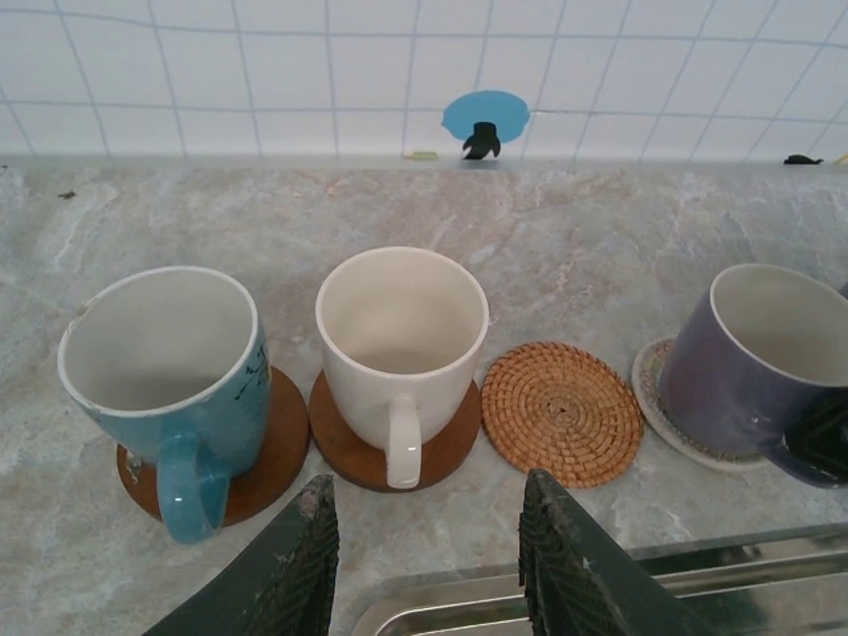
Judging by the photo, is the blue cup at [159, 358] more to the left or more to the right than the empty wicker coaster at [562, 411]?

left

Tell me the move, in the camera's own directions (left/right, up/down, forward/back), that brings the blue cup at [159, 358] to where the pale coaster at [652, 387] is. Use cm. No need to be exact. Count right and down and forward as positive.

30, 3, 8

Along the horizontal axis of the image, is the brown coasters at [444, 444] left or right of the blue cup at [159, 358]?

right

